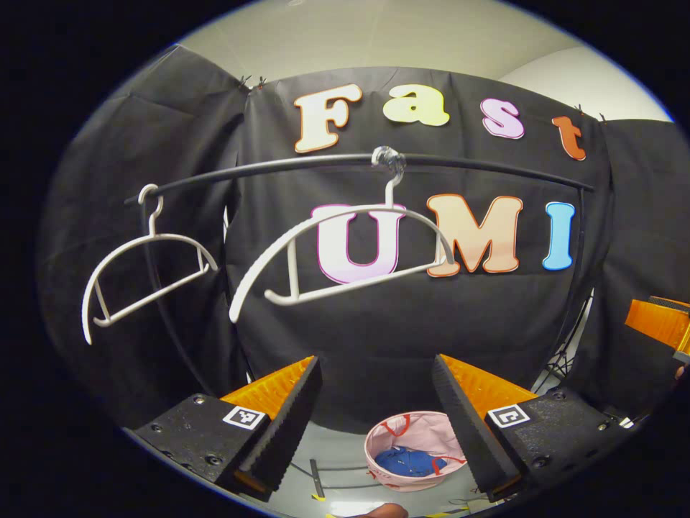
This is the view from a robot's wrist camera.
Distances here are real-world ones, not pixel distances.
Input: Checking: how far is the spot at pixel (328,283) from the spot at pixel (182,293)? Reply in plain English.
Output: The distance separating the spot at pixel (328,283) and the spot at pixel (182,293) is roughly 49.8 centimeters.
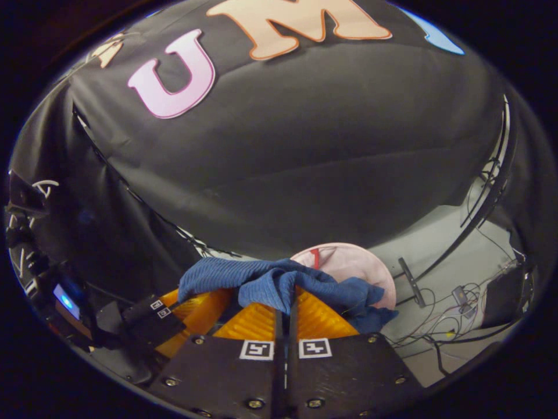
Input: Checking: how far is the spot at pixel (416,209) from the spot at pixel (319,178)? Reply in plain English.
Output: The distance separating the spot at pixel (416,209) and the spot at pixel (319,178) is roughly 44.0 centimeters.
